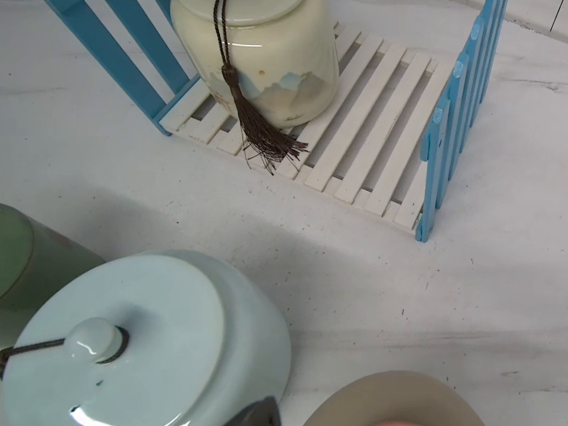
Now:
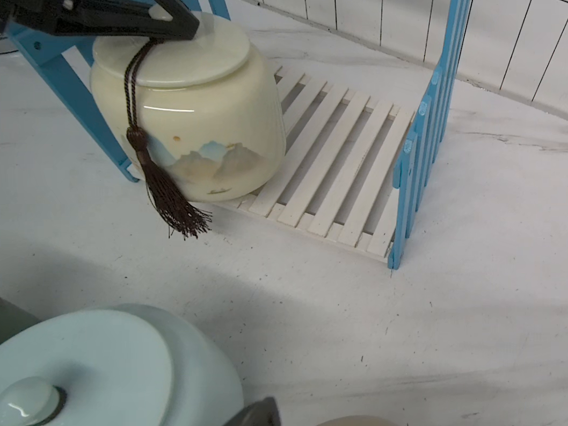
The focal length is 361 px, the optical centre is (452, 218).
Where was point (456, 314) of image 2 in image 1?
[498, 272]
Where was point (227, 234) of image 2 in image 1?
[270, 183]
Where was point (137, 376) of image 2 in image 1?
[192, 321]
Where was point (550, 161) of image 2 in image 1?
out of view
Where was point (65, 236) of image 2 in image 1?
[121, 181]
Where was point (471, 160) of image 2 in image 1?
[517, 111]
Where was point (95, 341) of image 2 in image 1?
[151, 285]
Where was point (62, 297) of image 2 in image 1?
[122, 239]
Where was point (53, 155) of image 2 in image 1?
[105, 100]
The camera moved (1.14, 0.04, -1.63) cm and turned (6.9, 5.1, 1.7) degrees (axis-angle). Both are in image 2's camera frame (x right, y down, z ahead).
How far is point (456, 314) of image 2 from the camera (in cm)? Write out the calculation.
In image 1: (498, 272)
Lens distortion: small, but non-square pixels can throw off triangulation
Depth: about 36.4 cm
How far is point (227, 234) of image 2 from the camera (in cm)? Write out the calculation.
In image 1: (270, 183)
Lens distortion: small
Without the rotation = (270, 183) rotated by (-6.9, -5.1, -1.7) degrees = (228, 232)
Shift in y = 232 - 234 = -2 px, too small to triangulate
Depth: about 36.4 cm
